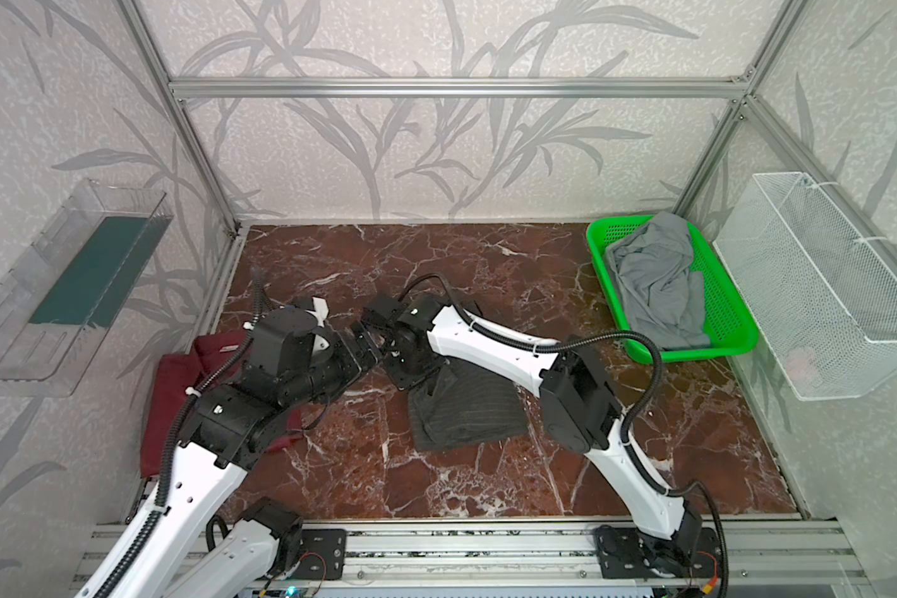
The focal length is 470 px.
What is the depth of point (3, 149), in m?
0.623
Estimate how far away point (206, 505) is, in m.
0.448
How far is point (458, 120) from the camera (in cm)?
106.2
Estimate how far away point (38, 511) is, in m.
0.679
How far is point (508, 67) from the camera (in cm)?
96.7
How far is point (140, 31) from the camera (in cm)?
86.1
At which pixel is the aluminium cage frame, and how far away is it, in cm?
(177, 91), 96.3 cm
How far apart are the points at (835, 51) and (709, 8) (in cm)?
22.0
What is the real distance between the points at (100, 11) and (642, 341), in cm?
100.7
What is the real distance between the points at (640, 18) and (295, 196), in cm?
88.4
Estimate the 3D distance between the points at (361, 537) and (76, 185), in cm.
75.1
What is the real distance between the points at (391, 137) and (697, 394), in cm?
86.2
